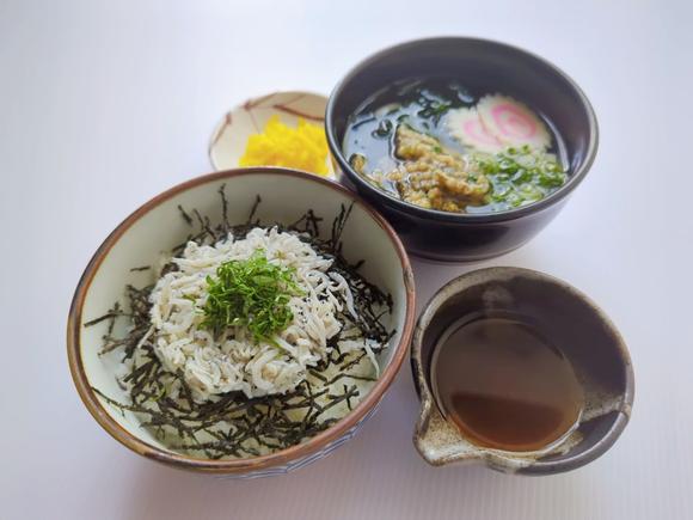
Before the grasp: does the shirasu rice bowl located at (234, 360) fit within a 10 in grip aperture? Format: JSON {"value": true}
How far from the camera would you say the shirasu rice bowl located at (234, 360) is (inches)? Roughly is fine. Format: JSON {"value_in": 14}
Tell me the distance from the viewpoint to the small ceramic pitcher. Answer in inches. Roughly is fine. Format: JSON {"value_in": 15}
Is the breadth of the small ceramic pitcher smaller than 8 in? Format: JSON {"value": true}
